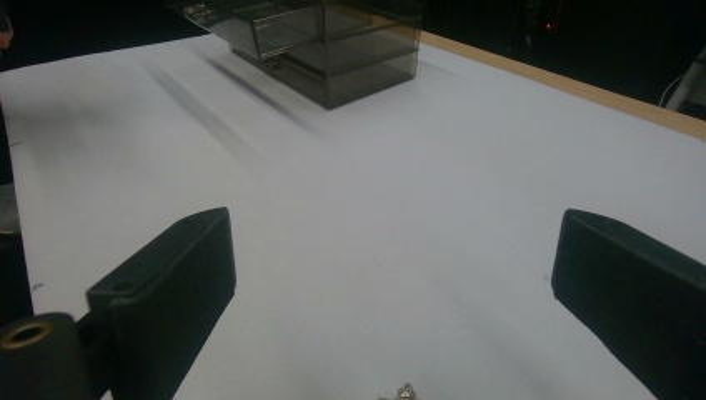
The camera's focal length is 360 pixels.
in the picture how much farther away the point at (327,27) is than the point at (360,350)
1) 5.5 in
2) 9.8 in
3) 17.5 in
1

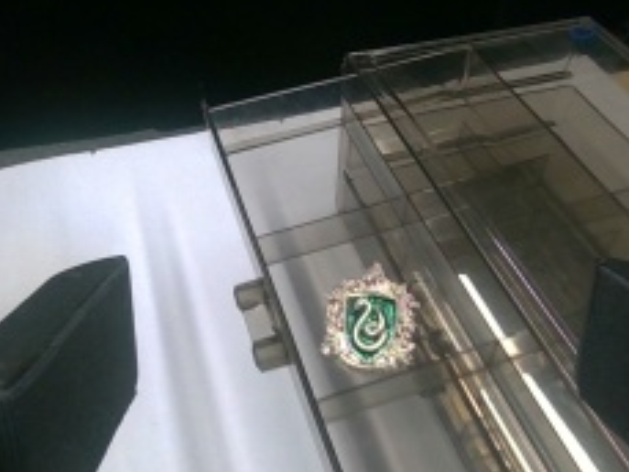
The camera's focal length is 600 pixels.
in the picture how much farther away the point at (171,193) is than the point at (168,421)
1) 4.0 in
2) 2.8 in
1

